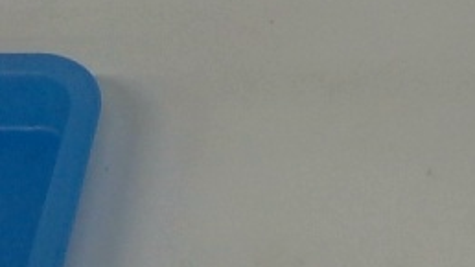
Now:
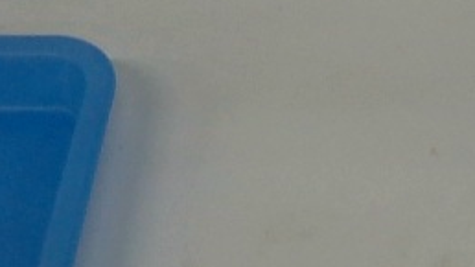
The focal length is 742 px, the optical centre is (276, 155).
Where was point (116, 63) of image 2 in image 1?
[102, 80]
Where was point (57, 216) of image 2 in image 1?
[39, 245]
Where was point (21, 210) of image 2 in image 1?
[3, 236]
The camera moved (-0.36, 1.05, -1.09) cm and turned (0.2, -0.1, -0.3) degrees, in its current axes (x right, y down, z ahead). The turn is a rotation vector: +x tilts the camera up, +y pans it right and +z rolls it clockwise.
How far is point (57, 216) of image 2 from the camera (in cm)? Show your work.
Match in image 1: (39, 245)
Lens distortion: small
Corrected for the turn = (39, 245) rotated by (-0.2, 0.1, 0.3) degrees = (40, 246)
Shift in y = 246 - 216 = 30 px
Pixels from centre = 246 - 155 = 91 px
Depth = (focal length * move down - pixels from centre * move ahead) / shift = (742 * 1.05 - 91 * (-1.09)) / 30 = (779.1 - (-99.19)) / 30 = 878.29 / 30 = 29.3 cm
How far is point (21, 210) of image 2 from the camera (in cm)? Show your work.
Match in image 1: (3, 236)
Lens distortion: small
Corrected for the turn = (3, 236) rotated by (-0.2, 0.1, 0.3) degrees = (4, 237)
Shift in y = 237 - 210 = 27 px
Pixels from centre = 237 - 155 = 82 px
Depth = (focal length * move down - pixels from centre * move ahead) / shift = (742 * 1.05 - 82 * (-1.09)) / 27 = (779.1 - (-89.38)) / 27 = 868.48 / 27 = 32.2 cm
